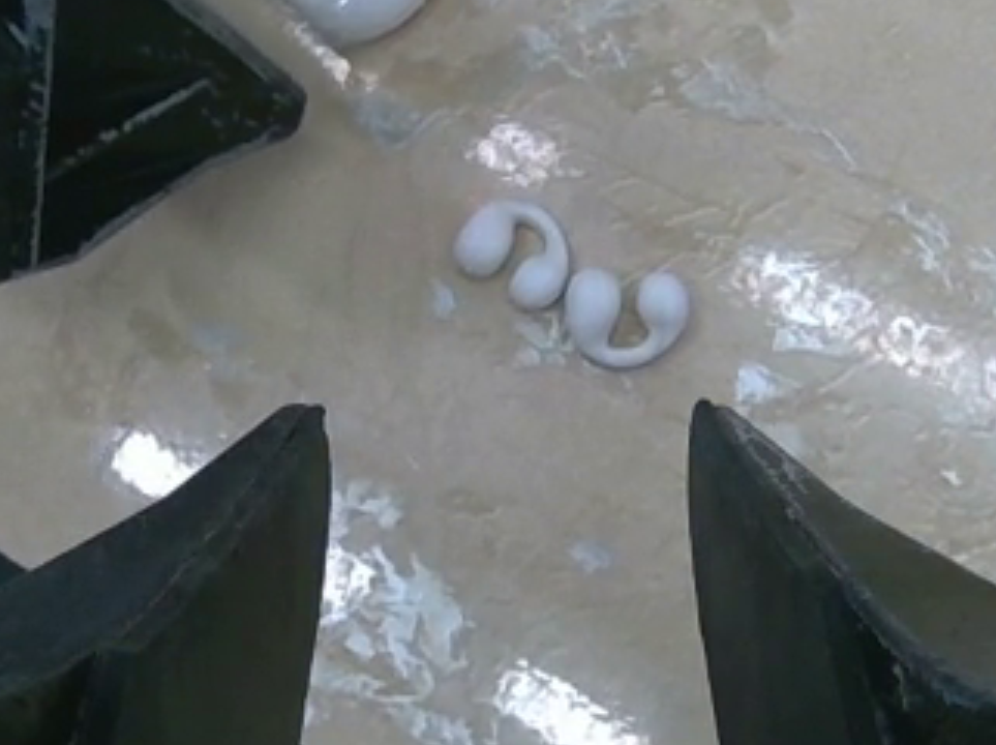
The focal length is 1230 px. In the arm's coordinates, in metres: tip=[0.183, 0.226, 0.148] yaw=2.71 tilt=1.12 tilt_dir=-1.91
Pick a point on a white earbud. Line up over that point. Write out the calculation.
White earbud: pixel (485, 237)
Spot straight below the gripper: (629, 498)
Offset right in the picture ~ -0.030 m
Offset up in the picture ~ 0.059 m
Picture right, in the arm's axes = (cos(yaw), sin(yaw)) = (cos(2.71), sin(2.71)) = (-0.908, 0.418)
Picture up, in the arm's axes = (-sin(yaw), cos(yaw)) = (-0.418, -0.908)
Move = offset right * picture right + offset up * picture up = -0.030 * (-0.908, 0.418) + 0.059 * (-0.418, -0.908) = (0.003, -0.066) m
Target = tip + move = (0.183, 0.226) + (0.003, -0.066) = (0.186, 0.160) m
Distance to move = sqrt(0.003**2 + (-0.066)**2) = 0.066 m
Lined up to begin with (within 0.02 m)? 0.066 >= 0.02, so no
